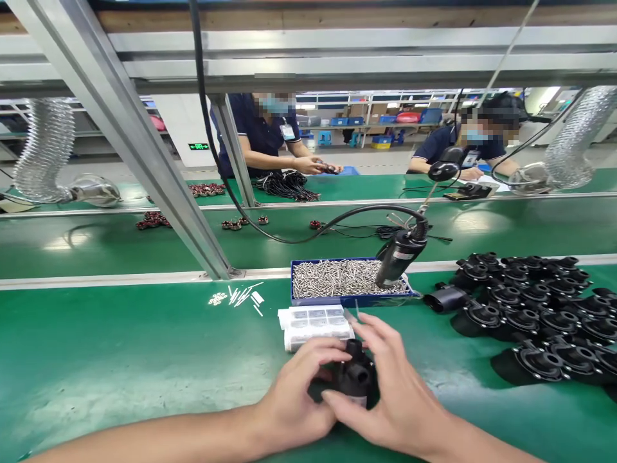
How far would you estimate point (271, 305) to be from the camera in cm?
41.2

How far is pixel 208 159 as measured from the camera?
340.1 cm

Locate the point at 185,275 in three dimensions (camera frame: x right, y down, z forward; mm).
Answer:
(-307, 146, 495)

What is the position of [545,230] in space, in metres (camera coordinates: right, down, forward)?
(0.858, -0.006, 0.741)

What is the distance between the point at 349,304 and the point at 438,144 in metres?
1.390

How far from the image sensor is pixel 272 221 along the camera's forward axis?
737mm

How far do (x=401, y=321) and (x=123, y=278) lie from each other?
662mm

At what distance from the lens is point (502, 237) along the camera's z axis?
762 mm

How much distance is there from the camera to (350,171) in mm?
1673

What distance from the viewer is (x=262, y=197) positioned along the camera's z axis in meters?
0.923

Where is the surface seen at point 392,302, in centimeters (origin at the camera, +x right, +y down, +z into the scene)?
(16.2, 18.0, 38.7)

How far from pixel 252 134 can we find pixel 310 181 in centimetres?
47.9

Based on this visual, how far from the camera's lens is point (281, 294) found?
43.6cm

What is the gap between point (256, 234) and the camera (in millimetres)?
695

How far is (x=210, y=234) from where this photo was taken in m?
0.395

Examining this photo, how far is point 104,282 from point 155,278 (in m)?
0.114
